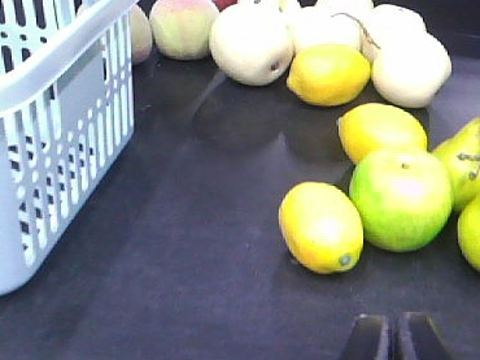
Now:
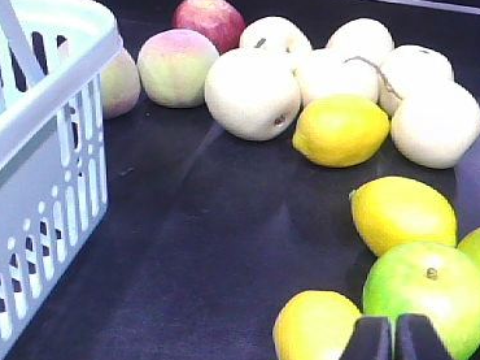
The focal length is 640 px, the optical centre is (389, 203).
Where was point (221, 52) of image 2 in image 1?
[222, 9]
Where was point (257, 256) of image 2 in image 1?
[260, 171]
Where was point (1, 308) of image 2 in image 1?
[62, 191]
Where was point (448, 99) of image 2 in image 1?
[421, 46]
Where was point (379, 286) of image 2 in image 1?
[363, 175]
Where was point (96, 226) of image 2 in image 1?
[125, 146]
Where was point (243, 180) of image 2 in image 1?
[245, 115]
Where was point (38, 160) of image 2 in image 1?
[88, 73]
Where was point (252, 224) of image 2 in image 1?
[255, 147]
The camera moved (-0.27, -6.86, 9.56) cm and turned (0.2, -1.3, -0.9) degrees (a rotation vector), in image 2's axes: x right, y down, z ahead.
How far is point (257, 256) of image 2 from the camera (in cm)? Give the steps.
Match in image 1: (260, 171)
Lens distortion: small
With the camera's turn undone = (260, 171) rotated by (-0.2, 1.3, 0.9) degrees = (276, 171)
Disparity in y = 171 - 256 = -85 px
Pixels from centre = 171 - 203 = -32 px
Depth = (focal length · move down - pixels from centre · move ahead) / disparity = (640 · (-6.86) - (-32) · 9.56) / (-85) = (-4390.4 - (-305.92)) / (-85) = -4084.48 / (-85) = 48.1 cm
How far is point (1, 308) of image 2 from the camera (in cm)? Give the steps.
Match in image 1: (62, 191)
Lens distortion: too large to triangulate
Depth ≈ 36.4 cm
